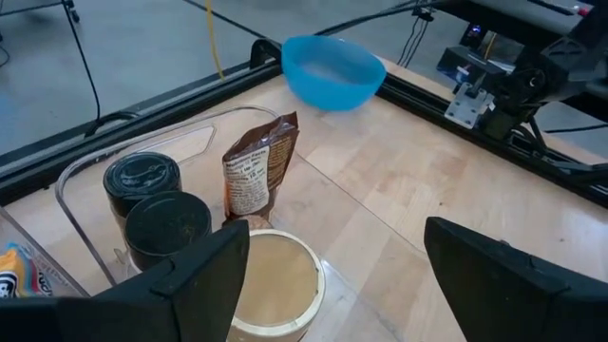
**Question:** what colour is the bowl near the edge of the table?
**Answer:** the bowl is blue.

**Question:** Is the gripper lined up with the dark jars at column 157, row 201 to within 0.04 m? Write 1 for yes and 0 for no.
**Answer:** 0

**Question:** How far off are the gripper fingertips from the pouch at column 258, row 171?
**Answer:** 0.142 m.

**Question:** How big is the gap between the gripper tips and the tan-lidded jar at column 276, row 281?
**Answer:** 0.060 m.

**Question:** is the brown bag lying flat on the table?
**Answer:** no, the brown bag is standing upright.

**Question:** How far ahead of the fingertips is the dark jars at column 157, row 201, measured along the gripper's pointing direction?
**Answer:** 0.058 m.

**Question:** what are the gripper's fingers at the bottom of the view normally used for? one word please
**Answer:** grasping

